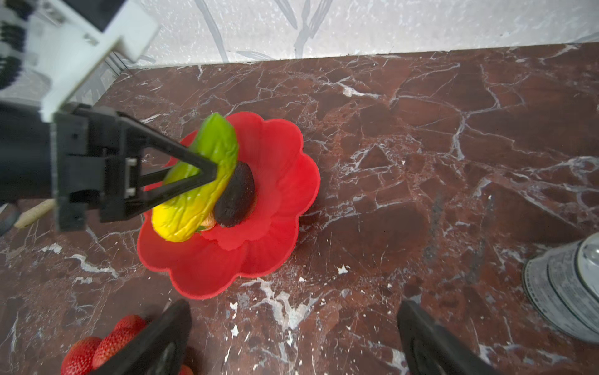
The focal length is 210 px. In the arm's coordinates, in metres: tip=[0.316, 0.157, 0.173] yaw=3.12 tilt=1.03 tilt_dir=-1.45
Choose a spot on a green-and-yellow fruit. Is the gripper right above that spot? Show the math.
Green-and-yellow fruit: pixel (220, 143)
Where the gripper would land: (324, 318)
Offset right in the picture ≈ -0.073 m
Offset up in the picture ≈ 0.132 m
Picture right, in the arm's axes = (cos(yaw), sin(yaw)) = (cos(3.12), sin(3.12)) = (-1.000, 0.022)
Picture up, in the arm's axes = (-sin(yaw), cos(yaw)) = (-0.022, -1.000)
Move = offset right × picture right + offset up × picture up = -0.073 × (-1.000, 0.022) + 0.132 × (-0.022, -1.000) = (0.070, -0.134) m
Goal = tip + move = (0.316, 0.157) + (0.070, -0.134) = (0.386, 0.023) m
Length of the move = √(0.070² + (-0.134)²) = 0.151 m
Lined up (within 0.02 m)? 0.151 ≥ 0.02, so no
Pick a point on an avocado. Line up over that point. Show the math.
Avocado: pixel (236, 195)
Where the gripper would land: (324, 318)
Offset right in the picture ≈ -0.100 m
Offset up in the picture ≈ 0.135 m
Picture right, in the arm's axes = (cos(yaw), sin(yaw)) = (cos(3.12), sin(3.12)) = (-1.000, 0.022)
Picture up, in the arm's axes = (-sin(yaw), cos(yaw)) = (-0.022, -1.000)
Move = offset right × picture right + offset up × picture up = -0.100 × (-1.000, 0.022) + 0.135 × (-0.022, -1.000) = (0.097, -0.137) m
Goal = tip + move = (0.316, 0.157) + (0.097, -0.137) = (0.413, 0.020) m
Length of the move = √(0.097² + (-0.137)²) = 0.168 m
Lined up before moving (within 0.02 m)? 0.168 ≥ 0.02, so no
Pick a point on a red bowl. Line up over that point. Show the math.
Red bowl: pixel (276, 156)
Where the gripper would land: (324, 318)
Offset right in the picture ≈ -0.053 m
Offset up in the picture ≈ 0.206 m
Picture right, in the arm's axes = (cos(yaw), sin(yaw)) = (cos(3.12), sin(3.12)) = (-1.000, 0.022)
Picture up, in the arm's axes = (-sin(yaw), cos(yaw)) = (-0.022, -1.000)
Move = offset right × picture right + offset up × picture up = -0.053 × (-1.000, 0.022) + 0.206 × (-0.022, -1.000) = (0.048, -0.207) m
Goal = tip + move = (0.316, 0.157) + (0.048, -0.207) = (0.364, -0.050) m
Length of the move = √(0.048² + (-0.207)²) = 0.212 m
Lined up before moving (within 0.02 m)? 0.212 ≥ 0.02, so no
